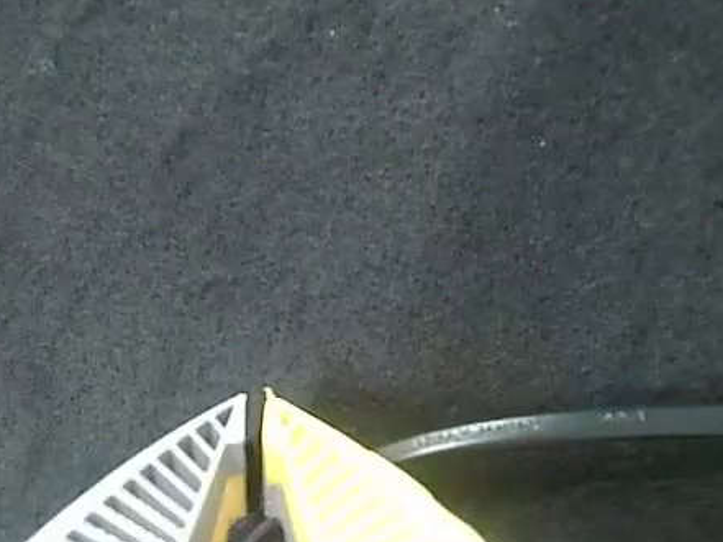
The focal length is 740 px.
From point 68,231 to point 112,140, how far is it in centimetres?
2.0

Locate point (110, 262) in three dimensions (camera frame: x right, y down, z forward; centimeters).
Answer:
(-4.9, -0.2, 14.1)

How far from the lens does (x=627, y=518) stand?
122 mm

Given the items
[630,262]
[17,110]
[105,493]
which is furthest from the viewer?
[17,110]

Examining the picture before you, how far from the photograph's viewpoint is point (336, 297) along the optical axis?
0.133 m

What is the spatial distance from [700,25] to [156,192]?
0.315ft

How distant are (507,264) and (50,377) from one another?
0.294 ft

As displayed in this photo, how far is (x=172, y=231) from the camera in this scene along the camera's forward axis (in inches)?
5.48

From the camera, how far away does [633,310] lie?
124mm

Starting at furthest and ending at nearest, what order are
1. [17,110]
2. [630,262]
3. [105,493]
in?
[17,110]
[630,262]
[105,493]

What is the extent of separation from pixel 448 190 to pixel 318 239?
2.4cm

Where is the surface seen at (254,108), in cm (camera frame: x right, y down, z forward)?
(-2.0, -3.0, 13.7)

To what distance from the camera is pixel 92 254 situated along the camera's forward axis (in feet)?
0.466

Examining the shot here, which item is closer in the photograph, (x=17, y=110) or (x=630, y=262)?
(x=630, y=262)

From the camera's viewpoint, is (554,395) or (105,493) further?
(554,395)

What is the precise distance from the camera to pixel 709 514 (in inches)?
4.73

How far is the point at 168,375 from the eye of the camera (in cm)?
13.8

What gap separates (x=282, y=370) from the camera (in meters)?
0.134

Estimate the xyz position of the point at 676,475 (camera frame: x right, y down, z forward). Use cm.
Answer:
(4.9, 3.2, 12.1)

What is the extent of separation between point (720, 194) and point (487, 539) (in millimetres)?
66

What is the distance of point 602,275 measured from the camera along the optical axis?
125 millimetres

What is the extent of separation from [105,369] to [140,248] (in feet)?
0.080
